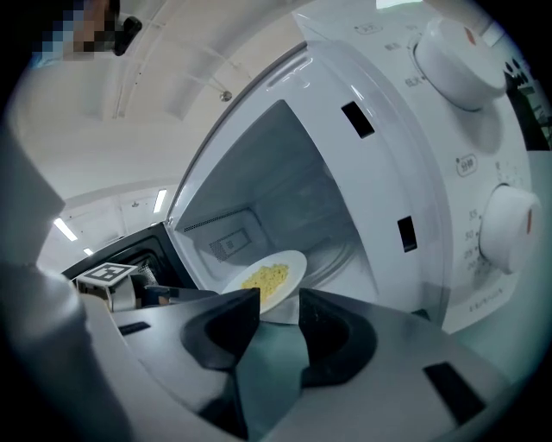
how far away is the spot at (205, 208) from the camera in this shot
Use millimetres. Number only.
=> 232
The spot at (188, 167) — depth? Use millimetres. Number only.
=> 136
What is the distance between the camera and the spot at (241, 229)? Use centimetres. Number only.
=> 40.6
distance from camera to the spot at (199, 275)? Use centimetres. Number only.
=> 23.6
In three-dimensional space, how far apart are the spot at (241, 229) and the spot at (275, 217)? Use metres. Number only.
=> 0.116
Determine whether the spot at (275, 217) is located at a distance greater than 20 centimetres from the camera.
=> yes
